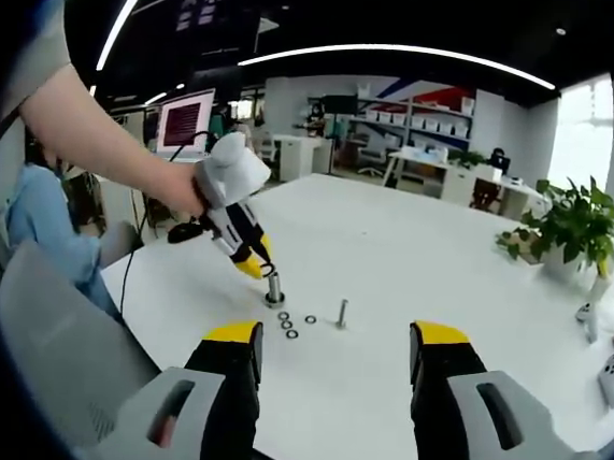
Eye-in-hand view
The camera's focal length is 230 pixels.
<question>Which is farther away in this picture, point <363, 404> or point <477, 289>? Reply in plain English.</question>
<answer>Of point <363, 404> and point <477, 289>, the more remote from the camera is point <477, 289>.</answer>
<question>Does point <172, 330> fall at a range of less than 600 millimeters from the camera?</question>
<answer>yes</answer>
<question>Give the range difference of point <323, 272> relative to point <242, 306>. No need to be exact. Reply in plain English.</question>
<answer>With point <242, 306> set to zero depth, point <323, 272> sits at 101 millimeters.</answer>
